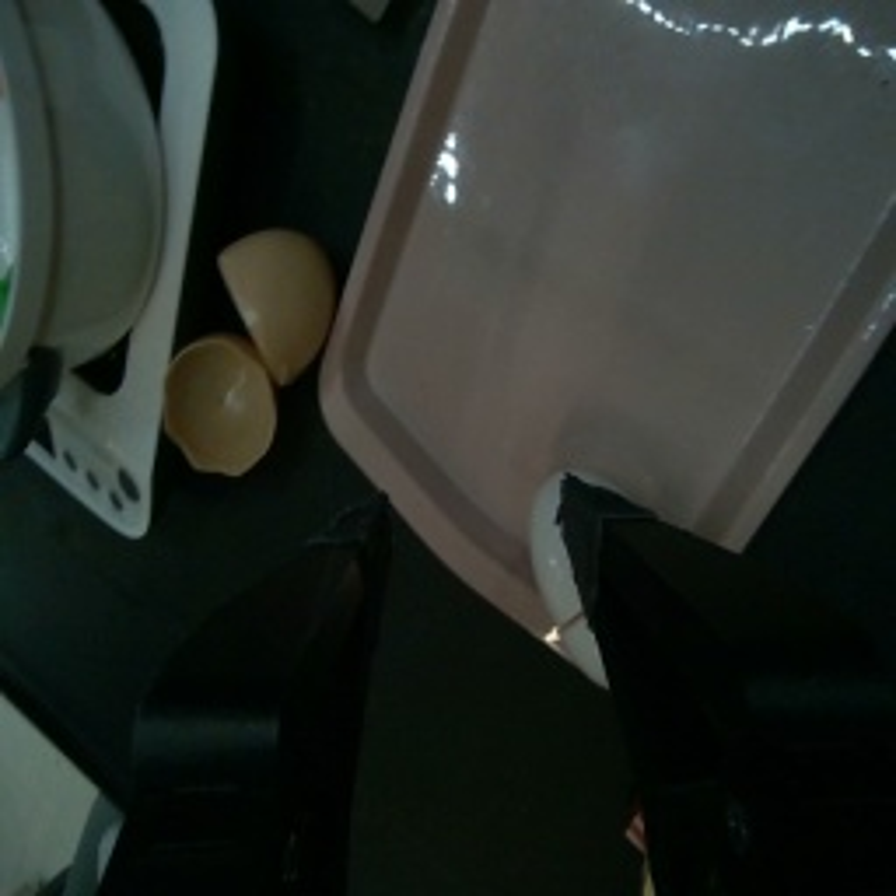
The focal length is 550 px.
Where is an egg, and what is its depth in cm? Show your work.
Pixel: (281, 285)
Endpoints: (247, 320), (335, 276)
Apparent span = √((335 - 247)² + (320 - 276)²) = 98 px
Physical span ≈ 3.3 cm
Depth = focal length × physical span / apparent span = 550 × 3.3 / 98 = 18.5 cm
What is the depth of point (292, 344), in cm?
19.0
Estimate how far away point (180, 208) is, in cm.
19.4
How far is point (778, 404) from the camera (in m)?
0.16
